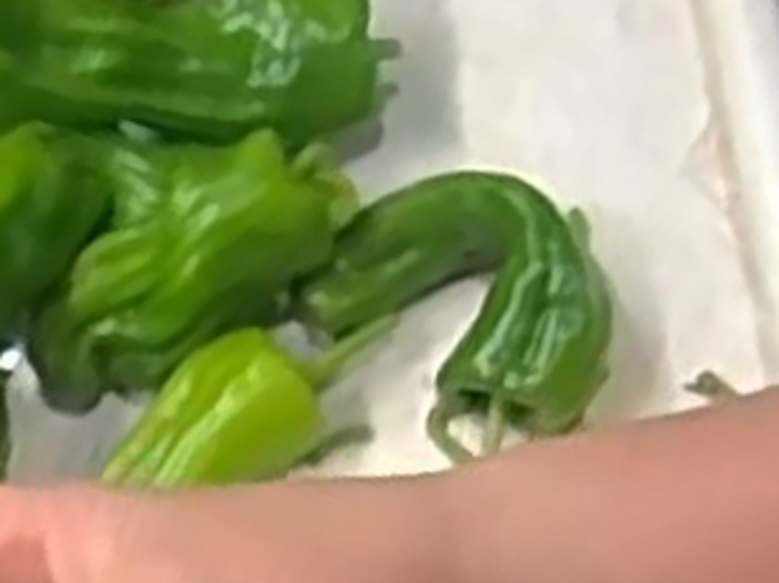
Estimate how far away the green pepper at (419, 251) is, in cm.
55.6
